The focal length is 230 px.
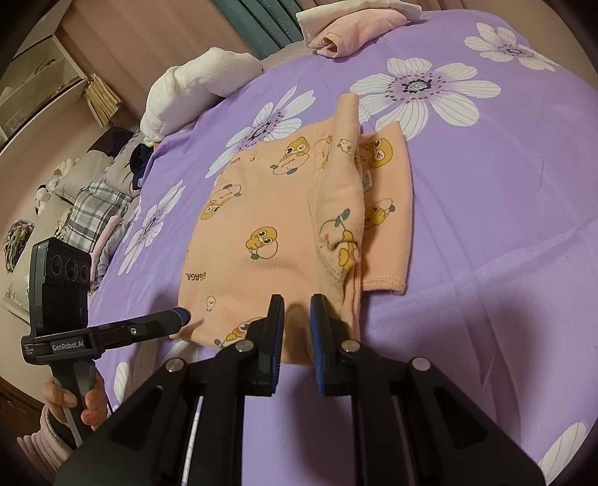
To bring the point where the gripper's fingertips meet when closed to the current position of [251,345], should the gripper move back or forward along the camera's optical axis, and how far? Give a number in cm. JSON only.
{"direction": "back", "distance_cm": 4.9}

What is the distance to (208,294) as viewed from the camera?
0.551ft

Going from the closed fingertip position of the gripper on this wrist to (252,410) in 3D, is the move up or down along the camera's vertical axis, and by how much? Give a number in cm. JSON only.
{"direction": "down", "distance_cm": 6.7}

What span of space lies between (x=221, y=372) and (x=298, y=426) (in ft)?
0.23

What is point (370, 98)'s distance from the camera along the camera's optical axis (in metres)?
0.26

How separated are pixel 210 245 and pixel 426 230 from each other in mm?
164

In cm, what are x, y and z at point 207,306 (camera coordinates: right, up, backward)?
(-7.2, -4.8, -16.4)

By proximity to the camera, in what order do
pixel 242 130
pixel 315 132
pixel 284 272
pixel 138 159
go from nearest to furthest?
pixel 284 272
pixel 315 132
pixel 242 130
pixel 138 159

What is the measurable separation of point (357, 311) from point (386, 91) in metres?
0.30

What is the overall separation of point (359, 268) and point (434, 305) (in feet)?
0.15

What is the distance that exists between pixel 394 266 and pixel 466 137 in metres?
0.14

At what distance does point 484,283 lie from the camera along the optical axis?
89 millimetres

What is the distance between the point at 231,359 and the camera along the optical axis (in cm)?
7.1

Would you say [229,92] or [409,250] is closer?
[409,250]

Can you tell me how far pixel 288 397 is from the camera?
0.11 m

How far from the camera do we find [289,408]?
0.11 metres

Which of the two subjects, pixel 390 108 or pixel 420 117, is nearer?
pixel 420 117

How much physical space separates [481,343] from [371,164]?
152 millimetres

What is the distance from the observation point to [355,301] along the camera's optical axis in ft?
0.36

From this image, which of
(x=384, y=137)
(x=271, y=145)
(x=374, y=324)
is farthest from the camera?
(x=271, y=145)

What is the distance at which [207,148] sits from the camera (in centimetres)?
53.5

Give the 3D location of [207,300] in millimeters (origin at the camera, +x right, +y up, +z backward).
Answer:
(-73, -44, -167)

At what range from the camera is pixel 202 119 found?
1.844ft

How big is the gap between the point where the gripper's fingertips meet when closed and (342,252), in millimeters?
42

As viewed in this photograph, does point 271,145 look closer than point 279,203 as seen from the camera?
No

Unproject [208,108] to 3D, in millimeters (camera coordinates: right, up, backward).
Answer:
(-280, 418, -576)

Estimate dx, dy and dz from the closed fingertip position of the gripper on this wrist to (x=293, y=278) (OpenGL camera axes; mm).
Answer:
(-5, 17, -5)
